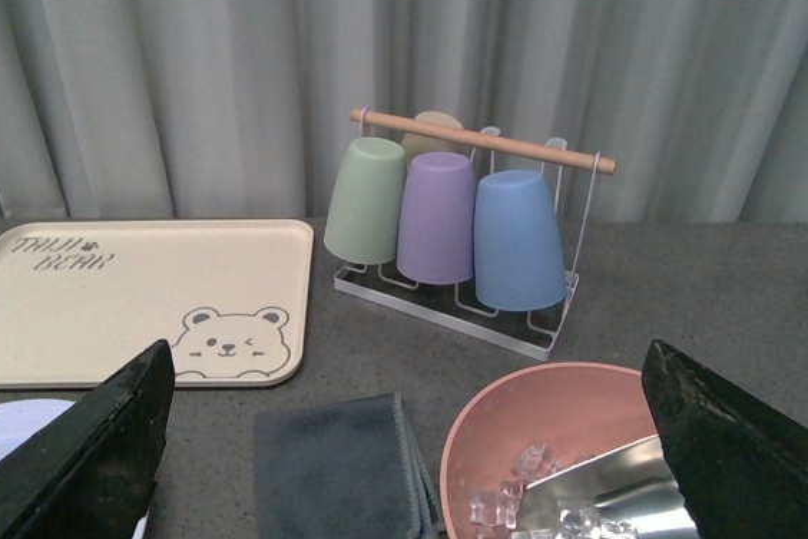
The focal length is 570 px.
(1) on the wrist cam picture how far up or down is the pink bowl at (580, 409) from where the fingers aim
Options: 23.3 cm down | 23.3 cm up
Solution: 23.3 cm down
(2) In which direction and by how much should the end effector translate sideways to align with the pink bowl?
Options: 14.9 cm to the left | 14.9 cm to the right
Solution: 14.9 cm to the right
(3) Tool tip moves 30 cm along its heading. Still short of the pink bowl afterwards?
Options: Yes | No
Solution: No
